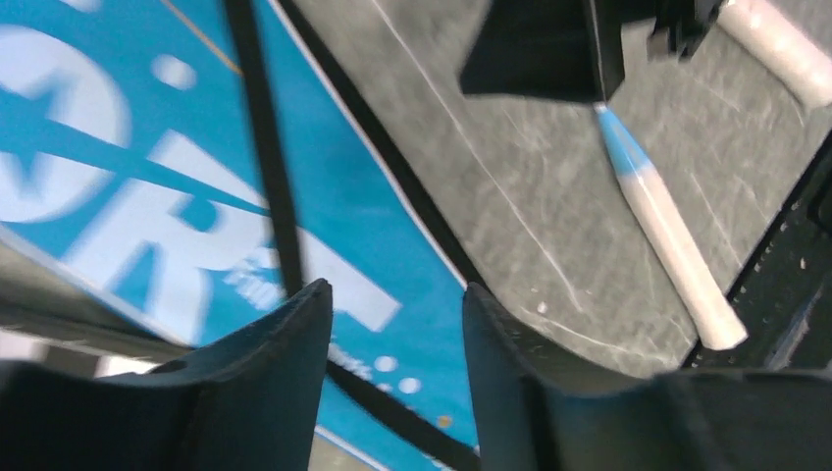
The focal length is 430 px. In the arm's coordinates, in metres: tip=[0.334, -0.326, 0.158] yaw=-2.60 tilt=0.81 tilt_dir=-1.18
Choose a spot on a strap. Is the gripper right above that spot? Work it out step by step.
Strap: at (399, 419)
Spot straight below the gripper: (375, 247)
Offset right in the image ~ 0.017 m
Offset up in the image ~ -0.121 m
Image right, in the arm's axes = (cos(yaw), sin(yaw)) = (cos(-2.60), sin(-2.60)) = (-0.857, -0.516)
Image up, in the arm's axes = (-sin(yaw), cos(yaw)) = (0.516, -0.857)
Move = offset right * image right + offset up * image up = 0.017 * (-0.857, -0.516) + (-0.121) * (0.516, -0.857) = (-0.077, 0.095) m
New position = tip + move = (0.334, -0.326) + (-0.077, 0.095) = (0.257, -0.231) m
Distance to move = sqrt((-0.077)**2 + 0.095**2) = 0.122 m
Lined up (within 0.02 m)? 0.122 >= 0.02, so no
